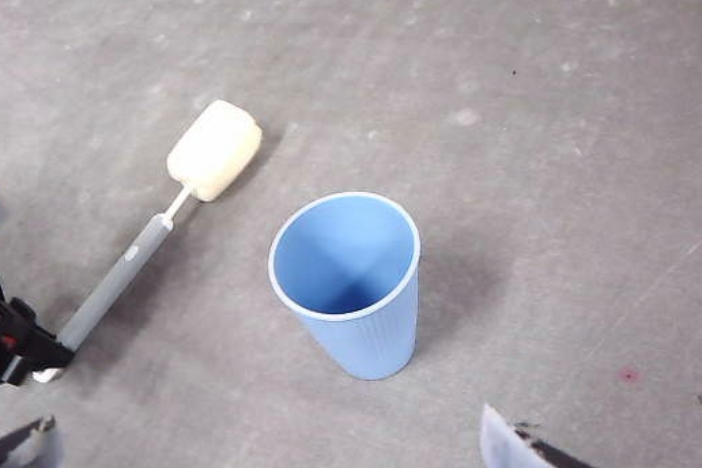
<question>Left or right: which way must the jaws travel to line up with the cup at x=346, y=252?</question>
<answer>right</answer>
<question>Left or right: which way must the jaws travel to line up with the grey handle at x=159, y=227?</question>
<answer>left</answer>
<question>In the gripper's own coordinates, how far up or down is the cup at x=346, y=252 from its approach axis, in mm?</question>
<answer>31 millimeters down</answer>
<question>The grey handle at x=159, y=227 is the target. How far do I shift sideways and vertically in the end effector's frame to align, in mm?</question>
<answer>95 millimeters to the left, 43 millimeters down</answer>
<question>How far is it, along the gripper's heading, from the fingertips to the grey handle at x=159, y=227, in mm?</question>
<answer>379 millimeters</answer>
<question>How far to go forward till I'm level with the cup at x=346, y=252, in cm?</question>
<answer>26.0 centimeters</answer>
